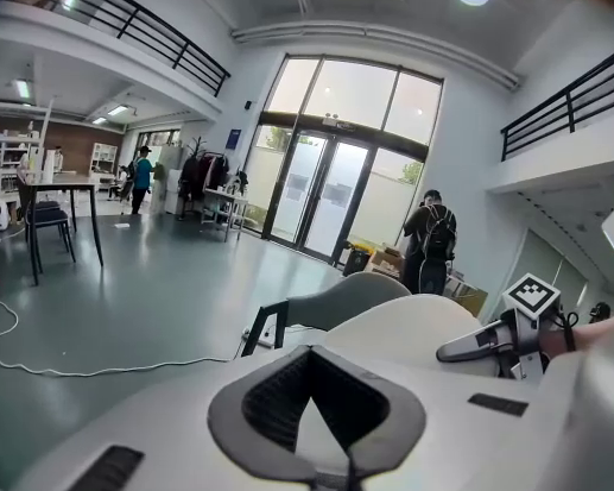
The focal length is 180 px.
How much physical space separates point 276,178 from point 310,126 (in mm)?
1288

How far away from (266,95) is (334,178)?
2612 millimetres

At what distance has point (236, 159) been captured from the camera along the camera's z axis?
3512mm

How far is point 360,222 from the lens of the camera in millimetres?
3264

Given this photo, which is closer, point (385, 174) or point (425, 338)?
point (425, 338)

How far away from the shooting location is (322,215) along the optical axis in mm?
3480

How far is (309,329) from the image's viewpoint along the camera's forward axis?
1385 millimetres

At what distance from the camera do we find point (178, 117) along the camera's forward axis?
3861 millimetres

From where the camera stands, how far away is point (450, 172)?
2.489 m

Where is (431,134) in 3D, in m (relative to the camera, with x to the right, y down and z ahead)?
(2.312, -2.112, 2.714)

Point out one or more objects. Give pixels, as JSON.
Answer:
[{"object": "cushion", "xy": [404, 319]}]

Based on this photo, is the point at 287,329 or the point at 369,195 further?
the point at 369,195

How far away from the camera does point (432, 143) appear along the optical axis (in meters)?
2.565

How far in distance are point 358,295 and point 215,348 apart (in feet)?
2.978

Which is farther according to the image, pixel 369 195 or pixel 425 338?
pixel 369 195

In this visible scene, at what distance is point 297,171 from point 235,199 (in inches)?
56.04

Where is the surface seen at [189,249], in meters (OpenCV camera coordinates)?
(-1.567, 0.027, 2.147)

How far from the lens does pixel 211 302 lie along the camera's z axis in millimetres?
1333
